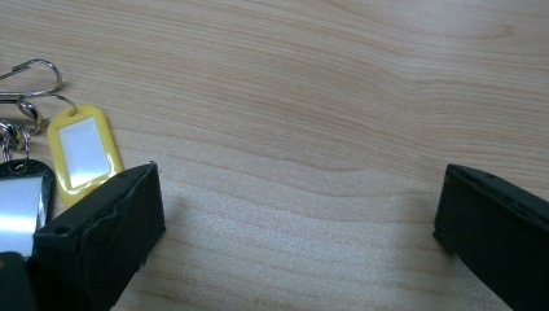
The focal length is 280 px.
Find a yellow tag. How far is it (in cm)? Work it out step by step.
Pixel: (83, 152)
Edge pixels: (52, 162), (114, 140)
Span in pixels = sqrt((114 - 52)^2 + (162 - 140)^2) = 66 px
Real span ≈ 2.3 cm
Distance from the camera = focal length * real span / span in pixels = 280 * 2.3 / 66 = 9.8 cm
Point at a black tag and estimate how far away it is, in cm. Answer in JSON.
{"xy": [22, 205], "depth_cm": 9.6}
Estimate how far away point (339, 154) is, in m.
0.11
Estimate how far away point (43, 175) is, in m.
0.10
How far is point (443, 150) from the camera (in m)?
0.11
